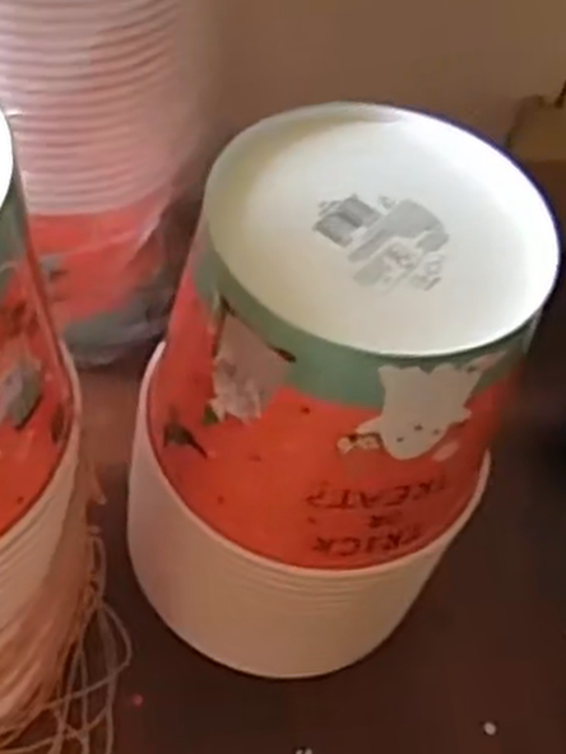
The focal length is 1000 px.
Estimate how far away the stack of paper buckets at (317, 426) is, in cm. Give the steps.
Endpoints: (422, 113), (233, 669)
Real size ≈ 27.5 cm
Apparent size = √((422 - 233)² + (669 - 113)²) = 587 px
Depth = focal length · real size / apparent size = 1000 · 27.5 / 587 = 46.8 cm
